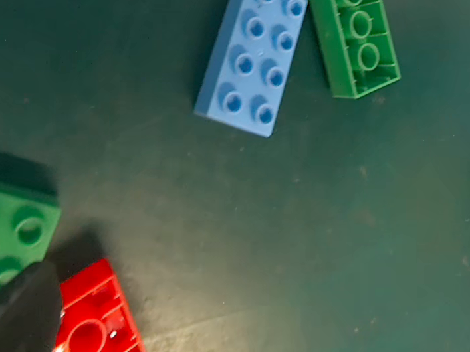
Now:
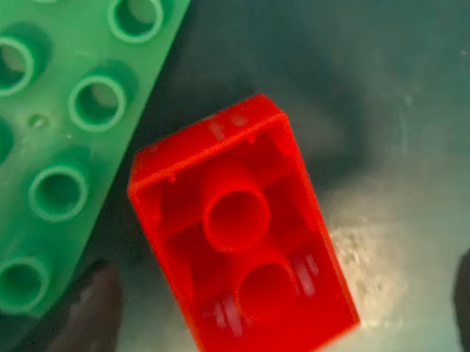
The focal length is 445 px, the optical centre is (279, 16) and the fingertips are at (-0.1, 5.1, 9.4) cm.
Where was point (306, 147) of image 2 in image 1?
[133, 288]
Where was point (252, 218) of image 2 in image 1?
[96, 339]
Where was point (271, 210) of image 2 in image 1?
[107, 333]
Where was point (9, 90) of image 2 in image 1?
out of view
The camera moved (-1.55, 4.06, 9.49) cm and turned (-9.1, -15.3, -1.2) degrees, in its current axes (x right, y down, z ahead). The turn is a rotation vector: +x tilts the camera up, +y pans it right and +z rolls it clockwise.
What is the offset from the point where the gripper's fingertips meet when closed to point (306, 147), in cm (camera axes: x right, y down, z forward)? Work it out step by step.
Same point in image 1: (133, 288)
Lens distortion: small
With the camera's turn undone = (133, 288) rotated by (9.1, 15.3, 1.2) degrees = (259, 187)
Parallax in x = 259 - 306 = -47 px
Pixels from centre = 259 - 279 = -20 px
Depth = (focal length * move right - pixels from centre * move ahead) / parallax = (445 * (-1.55) - (-20) * 9.49) / (-47) = (-689.75 - (-189.8)) / (-47) = -499.95 / (-47) = 10.6 cm
Right of the camera: about 0.7 cm
Down from the camera: about 2.9 cm
Offset = (right, down, depth) - fingertips = (0.7, 2.9, 10.6) - (-0.1, 5.1, 9.4) = (0.8, -2.2, 1.2) cm
Is that point where the fingertips would close? no
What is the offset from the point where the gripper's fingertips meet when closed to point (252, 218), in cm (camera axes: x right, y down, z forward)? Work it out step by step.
Same point in image 1: (96, 339)
Lens distortion: small
With the camera's turn undone = (96, 339) rotated by (9.1, 15.3, 1.2) degrees = (229, 223)
Parallax in x = 229 - 252 = -23 px
Pixels from centre = 229 - 279 = -50 px
Depth = (focal length * move right - pixels from centre * move ahead) / parallax = (445 * (-1.55) - (-50) * 9.49) / (-23) = (-689.75 - (-474.5)) / (-23) = -215.25 / (-23) = 9.4 cm
Right of the camera: about -0.5 cm
Down from the camera: about 4.0 cm
Offset = (right, down, depth) - fingertips = (-0.5, 4.0, 9.4) - (-0.1, 5.1, 9.4) = (-0.4, -1.1, 0.0) cm
Is that point where the fingertips would close? maybe
